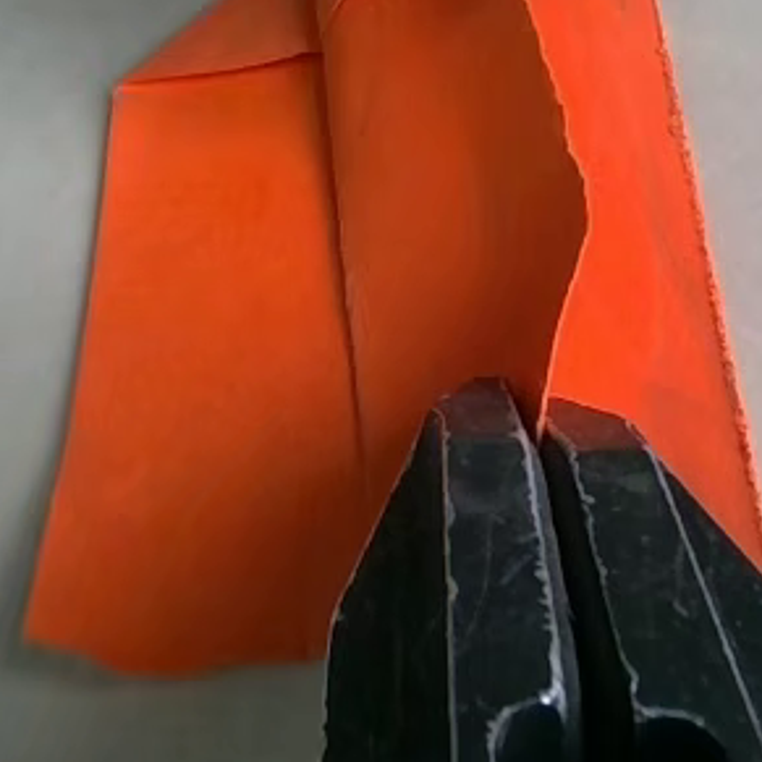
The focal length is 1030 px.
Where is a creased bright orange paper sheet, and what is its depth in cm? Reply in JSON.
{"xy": [396, 179], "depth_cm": 12.2}
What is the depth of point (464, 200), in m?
0.118
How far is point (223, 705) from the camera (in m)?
0.096
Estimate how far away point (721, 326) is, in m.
0.105
